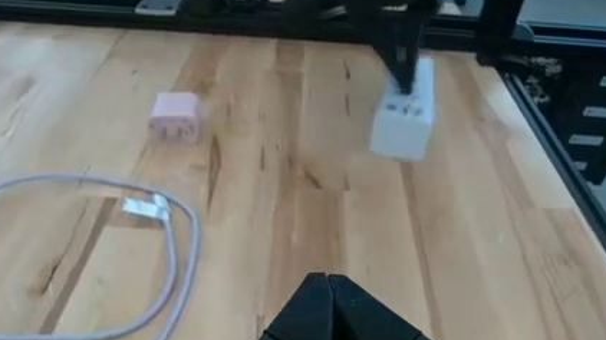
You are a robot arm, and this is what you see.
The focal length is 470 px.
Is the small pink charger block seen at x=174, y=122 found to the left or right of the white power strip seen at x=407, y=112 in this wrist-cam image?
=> Left
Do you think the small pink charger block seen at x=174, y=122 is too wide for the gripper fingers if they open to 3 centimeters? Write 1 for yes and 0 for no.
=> 1
